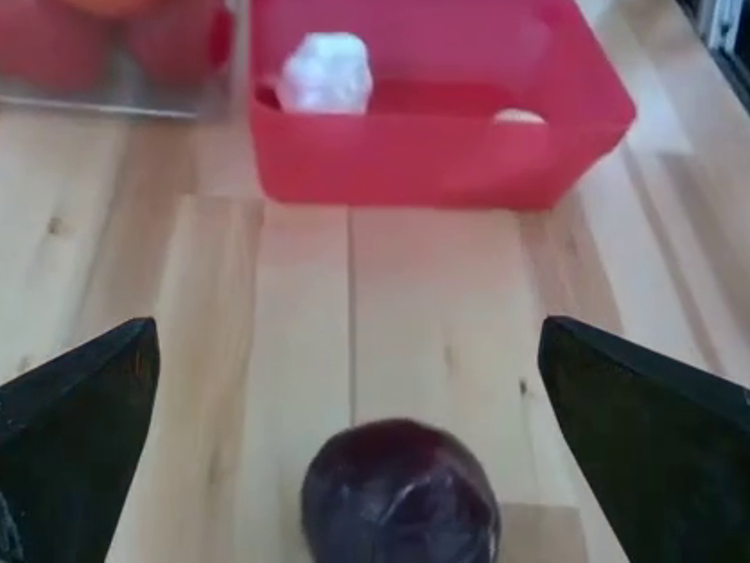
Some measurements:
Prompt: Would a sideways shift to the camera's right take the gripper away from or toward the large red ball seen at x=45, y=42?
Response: away from

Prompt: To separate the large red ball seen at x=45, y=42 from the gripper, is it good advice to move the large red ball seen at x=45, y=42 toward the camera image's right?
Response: no

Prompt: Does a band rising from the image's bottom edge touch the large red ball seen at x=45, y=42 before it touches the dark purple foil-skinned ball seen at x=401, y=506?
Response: no

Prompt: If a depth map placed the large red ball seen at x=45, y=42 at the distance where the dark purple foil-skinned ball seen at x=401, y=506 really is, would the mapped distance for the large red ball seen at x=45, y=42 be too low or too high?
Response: too low

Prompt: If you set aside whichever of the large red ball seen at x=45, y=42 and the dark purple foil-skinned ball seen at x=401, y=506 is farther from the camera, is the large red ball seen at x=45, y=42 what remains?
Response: no

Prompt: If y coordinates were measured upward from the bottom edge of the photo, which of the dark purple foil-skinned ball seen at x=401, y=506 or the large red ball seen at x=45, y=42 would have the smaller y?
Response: the dark purple foil-skinned ball

